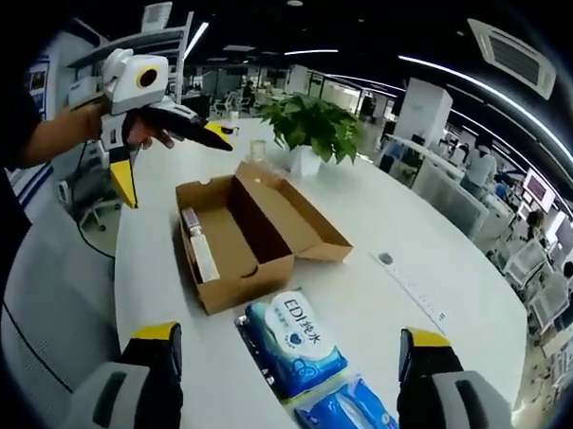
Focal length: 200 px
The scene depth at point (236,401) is 7 in.
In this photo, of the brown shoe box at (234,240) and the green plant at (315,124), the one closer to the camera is the brown shoe box.
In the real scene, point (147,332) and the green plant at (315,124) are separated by 26 in, point to point.
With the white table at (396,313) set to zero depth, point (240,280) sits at -2 in.
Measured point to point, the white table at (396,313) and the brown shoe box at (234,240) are 15 in apart.
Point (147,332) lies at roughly 3 in from the camera.
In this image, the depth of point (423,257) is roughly 19 in.
